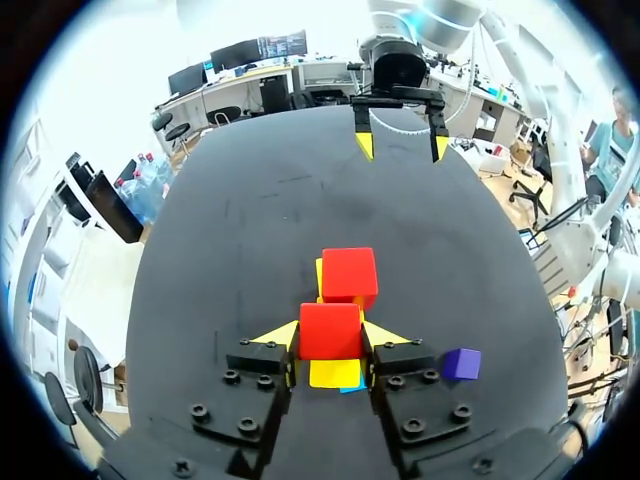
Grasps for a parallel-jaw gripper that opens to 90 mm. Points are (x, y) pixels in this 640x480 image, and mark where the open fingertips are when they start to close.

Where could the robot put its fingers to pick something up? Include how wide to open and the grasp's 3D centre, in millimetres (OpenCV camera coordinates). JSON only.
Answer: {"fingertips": [[443, 344], [468, 387]], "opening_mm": 65, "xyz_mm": [137, 132, 169]}

